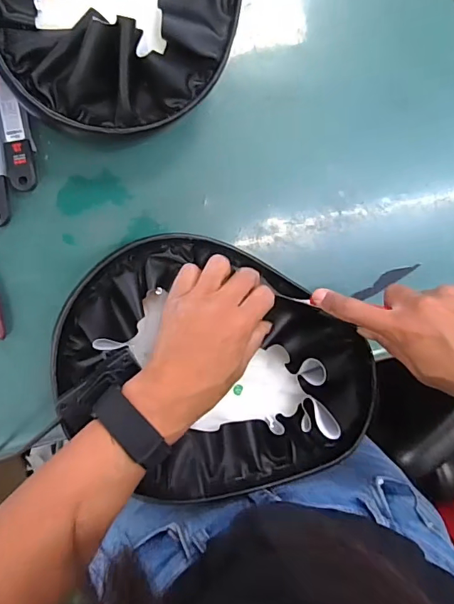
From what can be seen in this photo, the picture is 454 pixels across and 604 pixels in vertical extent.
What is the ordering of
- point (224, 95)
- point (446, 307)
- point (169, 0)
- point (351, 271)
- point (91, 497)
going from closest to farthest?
point (91, 497) < point (446, 307) < point (169, 0) < point (224, 95) < point (351, 271)

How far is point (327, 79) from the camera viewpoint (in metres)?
0.461

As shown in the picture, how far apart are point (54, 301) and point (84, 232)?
3.01 inches

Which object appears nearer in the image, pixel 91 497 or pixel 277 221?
pixel 91 497

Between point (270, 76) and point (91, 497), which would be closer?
point (91, 497)

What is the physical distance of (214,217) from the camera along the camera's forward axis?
0.460m

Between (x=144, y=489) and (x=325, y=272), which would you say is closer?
(x=144, y=489)

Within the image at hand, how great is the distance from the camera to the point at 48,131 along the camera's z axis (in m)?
0.411

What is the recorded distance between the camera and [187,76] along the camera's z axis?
0.371 m

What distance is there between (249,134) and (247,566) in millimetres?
371

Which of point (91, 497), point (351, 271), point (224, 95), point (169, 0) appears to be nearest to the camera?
point (91, 497)

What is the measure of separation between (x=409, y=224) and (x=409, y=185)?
0.043 meters

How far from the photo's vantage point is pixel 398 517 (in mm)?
400

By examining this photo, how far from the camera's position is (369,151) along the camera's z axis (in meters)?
0.479

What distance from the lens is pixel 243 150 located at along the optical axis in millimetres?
454

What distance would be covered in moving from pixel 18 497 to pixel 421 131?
50.5cm

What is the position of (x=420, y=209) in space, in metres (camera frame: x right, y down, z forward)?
(0.207, -0.103, 0.494)

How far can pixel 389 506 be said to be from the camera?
0.404 metres

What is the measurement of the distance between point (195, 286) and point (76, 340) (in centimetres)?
12.9

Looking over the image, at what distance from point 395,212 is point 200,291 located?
0.266 meters

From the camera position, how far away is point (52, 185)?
16.55 inches

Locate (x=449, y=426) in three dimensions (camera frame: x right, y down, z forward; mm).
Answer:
(398, 217, 894)

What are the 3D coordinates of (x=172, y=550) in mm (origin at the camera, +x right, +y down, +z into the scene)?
(-46, 196, 384)
